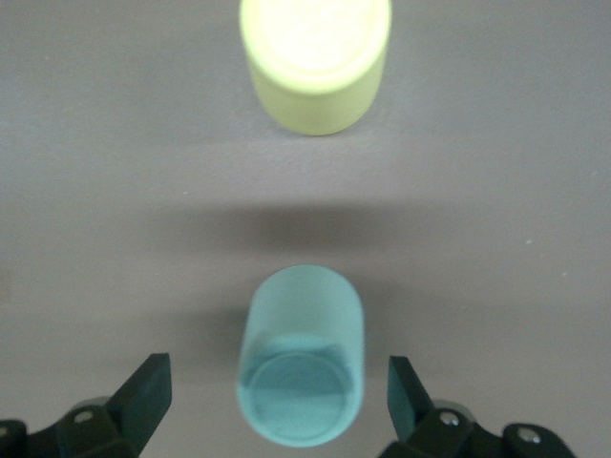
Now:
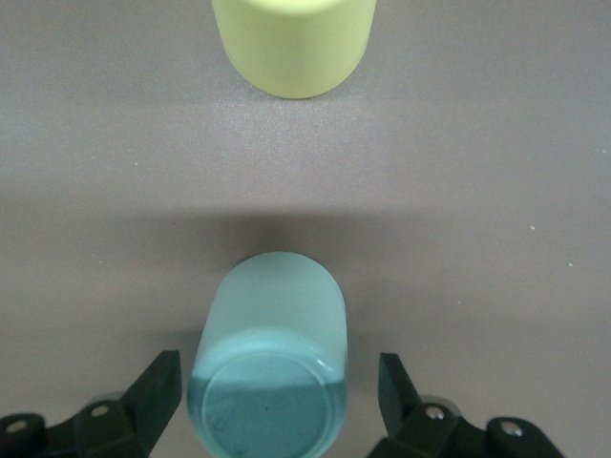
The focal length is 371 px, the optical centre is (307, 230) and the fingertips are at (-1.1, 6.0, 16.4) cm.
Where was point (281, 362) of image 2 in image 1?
[308, 361]
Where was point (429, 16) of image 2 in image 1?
[433, 62]
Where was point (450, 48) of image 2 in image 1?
[452, 88]
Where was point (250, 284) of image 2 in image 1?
[282, 292]
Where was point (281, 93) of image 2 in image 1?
[305, 131]
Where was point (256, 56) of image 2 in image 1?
[285, 112]
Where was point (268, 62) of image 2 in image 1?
[295, 116]
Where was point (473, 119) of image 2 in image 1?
[473, 148]
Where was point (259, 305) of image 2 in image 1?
[289, 312]
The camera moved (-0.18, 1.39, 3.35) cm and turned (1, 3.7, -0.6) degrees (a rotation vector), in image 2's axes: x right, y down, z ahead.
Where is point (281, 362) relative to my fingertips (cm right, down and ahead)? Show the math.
In image 1: (308, 361)
Lens distortion: small
With the camera's turn undone = (308, 361) rotated by (-1, -3.7, 0.6) degrees = (283, 368)
Disparity in y = 368 − 362 = 6 px, too small to triangulate
Depth by eye ≈ 12.4 cm
Right of the camera = (x − centre x) × depth ÷ focal length = (281 − 307) × 12.4 ÷ 371 = -0.9 cm
Down from the camera = (y − centre y) × depth ÷ focal length = (362 − 230) × 12.4 ÷ 371 = 4.4 cm
From the fingertips = (right, down, depth) − fingertips = (-0.9, 4.4, 12.4) − (-1.1, 6.0, 16.4) = (0.2, -1.6, -4.0) cm
Would the fingertips close on that exact spot? no
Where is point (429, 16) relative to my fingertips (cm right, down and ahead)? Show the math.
In image 1: (433, 62)
Lens distortion: small
With the camera's turn undone = (433, 62) rotated by (-1, -3.7, 0.6) degrees = (408, 74)
Disparity in y = 74 − 16 = 58 px
Pixels from centre = 74 − 230 = -156 px
Depth = (focal length × move down − pixels from centre × move ahead) ÷ disparity = (371 × 1.39 − (-156) × 3.35) ÷ 58 = (515.69 − (-522.6)) ÷ 58 = 1038.29 ÷ 58 = 17.9 cm
Right of the camera ≈ 5.9 cm
Down from the camera ≈ -10.5 cm
From the fingertips = (right, down, depth) − fingertips = (5.9, -10.5, 17.9) − (-1.1, 6.0, 16.4) = (7.0, -16.5, 1.5) cm
Would the fingertips close on that exact spot? no
